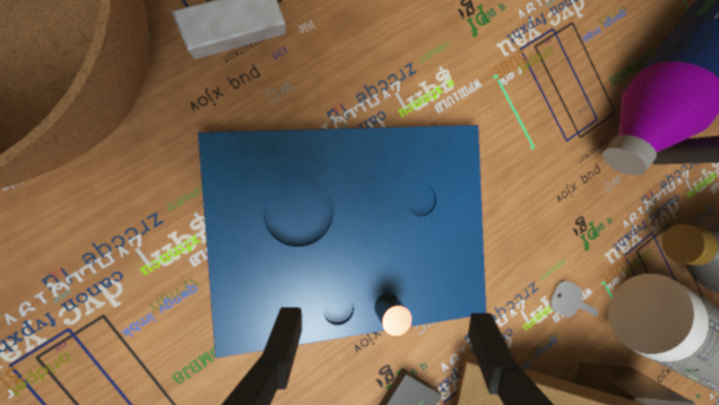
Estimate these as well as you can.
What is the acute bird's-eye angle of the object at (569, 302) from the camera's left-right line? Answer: about 26°
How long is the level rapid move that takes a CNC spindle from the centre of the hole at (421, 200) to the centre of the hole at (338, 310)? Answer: about 0.094 meters
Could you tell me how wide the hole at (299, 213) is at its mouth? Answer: about 0.044 meters
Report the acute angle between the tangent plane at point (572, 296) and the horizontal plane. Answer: about 0°
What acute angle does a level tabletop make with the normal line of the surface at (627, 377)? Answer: about 0°
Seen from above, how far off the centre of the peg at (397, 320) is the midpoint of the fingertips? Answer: about 0.040 meters
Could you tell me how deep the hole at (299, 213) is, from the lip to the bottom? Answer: about 0.007 meters
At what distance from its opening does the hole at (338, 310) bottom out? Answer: about 0.005 meters
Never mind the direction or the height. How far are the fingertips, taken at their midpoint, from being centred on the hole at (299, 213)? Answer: about 0.049 meters
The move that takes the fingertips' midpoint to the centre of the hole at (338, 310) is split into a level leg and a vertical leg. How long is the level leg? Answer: about 0.032 meters
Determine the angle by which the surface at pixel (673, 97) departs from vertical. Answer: about 46°
